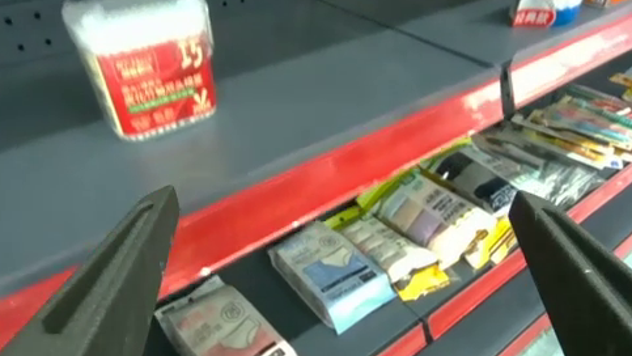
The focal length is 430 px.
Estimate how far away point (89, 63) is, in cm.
29.7
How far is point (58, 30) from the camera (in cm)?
46.0
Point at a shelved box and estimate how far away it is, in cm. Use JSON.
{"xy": [145, 56], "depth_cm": 29.9}
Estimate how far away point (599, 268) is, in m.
0.100
